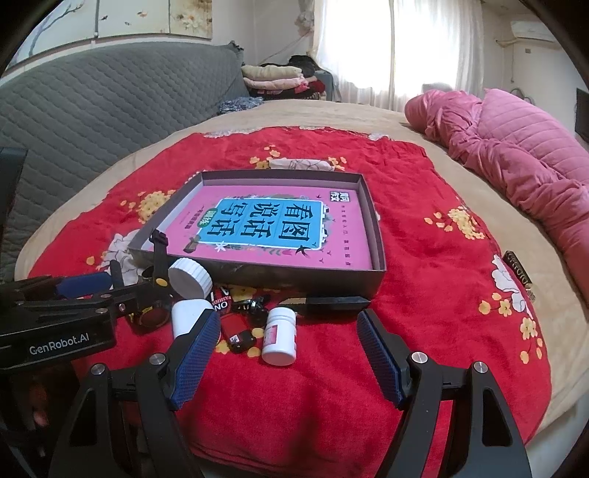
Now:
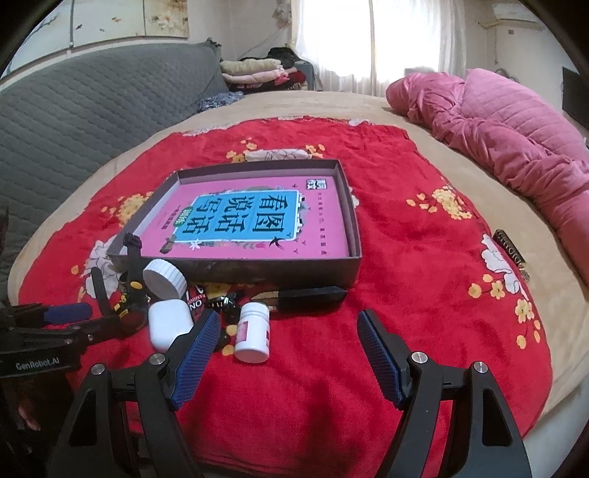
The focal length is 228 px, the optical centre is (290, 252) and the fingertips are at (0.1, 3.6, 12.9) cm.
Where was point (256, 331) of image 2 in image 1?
[285, 334]
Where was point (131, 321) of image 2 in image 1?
[153, 317]
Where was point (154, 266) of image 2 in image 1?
[181, 265]
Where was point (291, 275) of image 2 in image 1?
[317, 283]
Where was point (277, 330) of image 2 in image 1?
[303, 335]
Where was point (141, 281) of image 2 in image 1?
[166, 279]
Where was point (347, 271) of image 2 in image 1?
[370, 282]
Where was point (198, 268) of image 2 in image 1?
[223, 270]
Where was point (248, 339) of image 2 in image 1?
[277, 342]
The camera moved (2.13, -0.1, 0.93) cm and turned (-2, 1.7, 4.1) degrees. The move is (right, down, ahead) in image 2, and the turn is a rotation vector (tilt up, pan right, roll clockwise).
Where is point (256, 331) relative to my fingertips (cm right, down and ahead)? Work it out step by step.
Same point in image 1: (285, 334)
Lens distortion: small
Without the rotation = (285, 334) rotated by (2, -1.7, -4.1) degrees = (284, 326)
Shift in x = 284 - 256 = 28 px
Pixels from centre = 284 - 290 = -6 px
Depth = (focal length * move right - pixels from centre * move ahead) / shift = (228 * 2.13 - (-6) * 0.93) / 28 = (485.64 - (-5.58)) / 28 = 491.22 / 28 = 17.5 cm
Right of the camera ~ -2.8 cm
Down from the camera ~ 6.4 cm
From the fingertips = (right, down, depth) - fingertips = (-2.8, 6.4, 17.5) - (0.1, 3.6, 12.9) = (-2.9, 2.8, 4.6) cm
Between the fingers? no
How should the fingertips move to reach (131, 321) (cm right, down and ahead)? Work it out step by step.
Same point in image 1: (153, 317)
Lens distortion: too large to triangulate
Estimated depth ~ 17.4 cm
Right of the camera ~ -15.4 cm
Down from the camera ~ 6.7 cm
From the fingertips = (right, down, depth) - fingertips = (-15.4, 6.7, 17.4) - (0.1, 3.6, 12.9) = (-15.5, 3.1, 4.5) cm
Between the fingers? no
